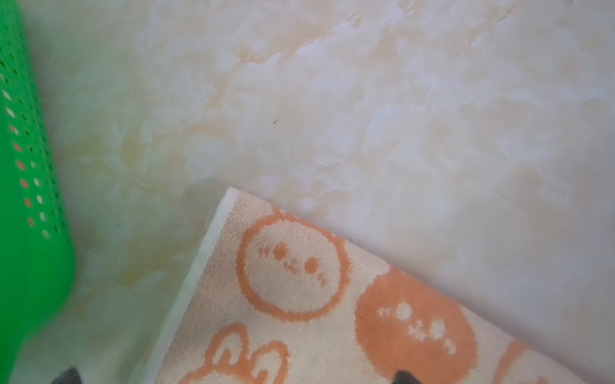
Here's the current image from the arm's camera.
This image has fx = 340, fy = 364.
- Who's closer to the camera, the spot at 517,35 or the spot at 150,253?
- The spot at 150,253.
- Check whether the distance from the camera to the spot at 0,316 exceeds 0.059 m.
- Yep.
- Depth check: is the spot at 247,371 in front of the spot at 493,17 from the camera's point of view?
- Yep.
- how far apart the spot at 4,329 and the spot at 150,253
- About 0.089 m.
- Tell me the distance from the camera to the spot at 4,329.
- About 0.077 m.
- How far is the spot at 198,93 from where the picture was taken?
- About 0.181 m.
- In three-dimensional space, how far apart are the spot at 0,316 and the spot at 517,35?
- About 0.253 m.
